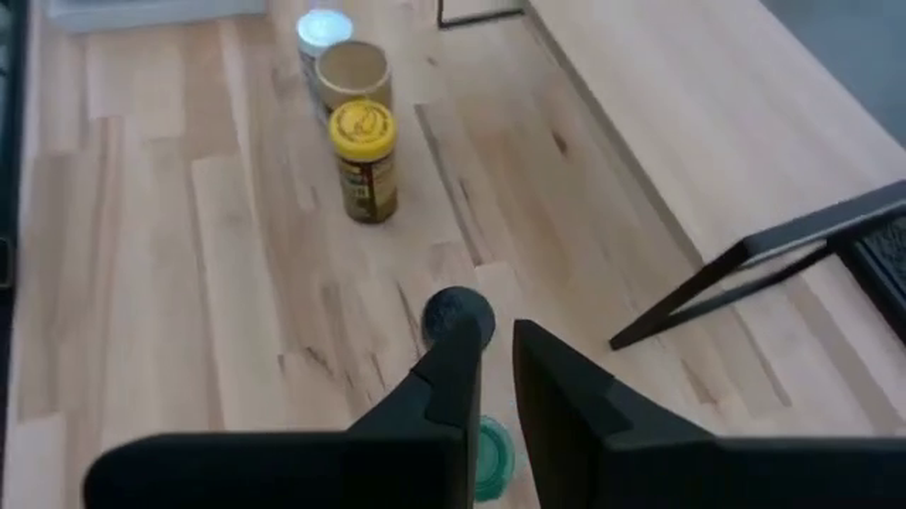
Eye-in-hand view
Give me the width of the yellow-lidded jar, please. Reply in plain English.
Width-wise, the yellow-lidded jar comes in at 0.040 meters.
please estimate depth for the yellow-lidded jar
Reply in plain English.
The camera sees the yellow-lidded jar at a depth of 0.330 meters.
